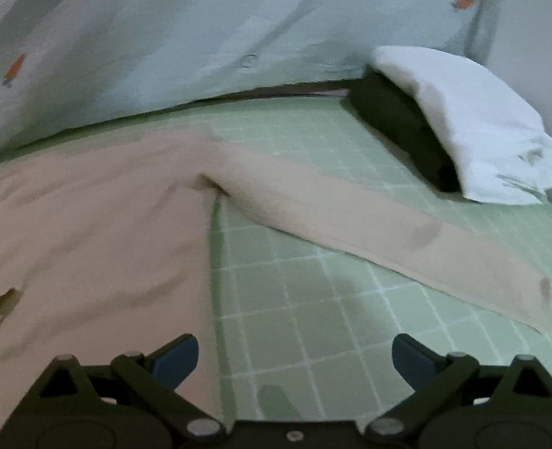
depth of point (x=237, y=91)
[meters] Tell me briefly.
Point (x=237, y=91) sits about 0.505 metres away.
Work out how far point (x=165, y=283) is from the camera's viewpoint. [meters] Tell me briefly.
Approximately 0.231 metres.
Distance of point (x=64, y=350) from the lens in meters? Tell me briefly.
Around 0.179 metres.
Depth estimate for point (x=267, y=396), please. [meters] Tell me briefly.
0.171 metres or so.
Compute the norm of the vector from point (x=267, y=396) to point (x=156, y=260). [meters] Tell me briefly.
Around 0.144 metres, point to point.
